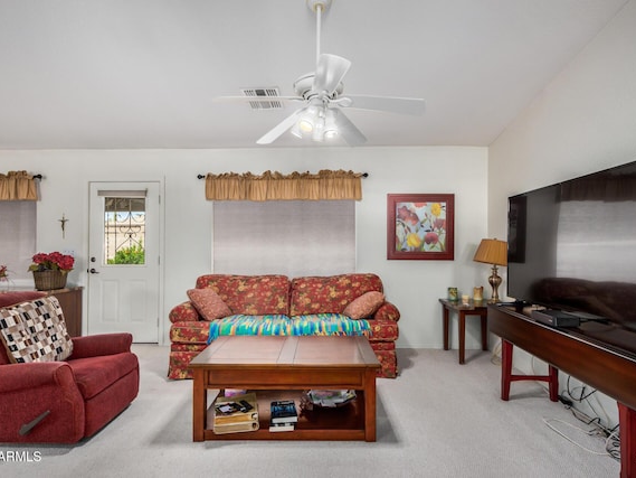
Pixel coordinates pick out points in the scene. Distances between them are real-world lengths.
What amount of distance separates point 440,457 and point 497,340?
93.5 inches

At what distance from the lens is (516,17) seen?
2.14 metres

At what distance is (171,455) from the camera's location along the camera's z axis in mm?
2154

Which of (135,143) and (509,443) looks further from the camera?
(135,143)

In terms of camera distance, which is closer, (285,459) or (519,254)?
(285,459)

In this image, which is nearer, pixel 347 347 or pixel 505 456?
pixel 505 456

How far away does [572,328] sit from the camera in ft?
6.72

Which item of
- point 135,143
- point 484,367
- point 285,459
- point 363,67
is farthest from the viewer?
point 135,143

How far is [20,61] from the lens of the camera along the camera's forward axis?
2.62 meters

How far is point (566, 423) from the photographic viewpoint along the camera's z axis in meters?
2.51

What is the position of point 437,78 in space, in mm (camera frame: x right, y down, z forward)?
(909, -1214, 2863)

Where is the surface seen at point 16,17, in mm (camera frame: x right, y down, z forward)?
(-1712, -1256, 2151)

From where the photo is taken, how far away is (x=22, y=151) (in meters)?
4.70

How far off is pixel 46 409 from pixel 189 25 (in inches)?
92.7

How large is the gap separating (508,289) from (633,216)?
1434 millimetres

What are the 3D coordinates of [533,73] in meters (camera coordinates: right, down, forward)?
(1.61, -1.23, 2.80)

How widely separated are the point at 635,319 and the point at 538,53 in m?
1.78

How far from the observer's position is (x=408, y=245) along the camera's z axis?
4.49m

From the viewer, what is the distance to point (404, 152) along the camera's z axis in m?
4.56

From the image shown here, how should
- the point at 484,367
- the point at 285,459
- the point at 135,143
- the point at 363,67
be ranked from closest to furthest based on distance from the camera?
1. the point at 285,459
2. the point at 363,67
3. the point at 484,367
4. the point at 135,143

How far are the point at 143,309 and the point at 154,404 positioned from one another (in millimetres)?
2001

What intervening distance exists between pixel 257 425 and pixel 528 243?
7.51ft

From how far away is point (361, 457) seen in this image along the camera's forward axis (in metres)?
2.12
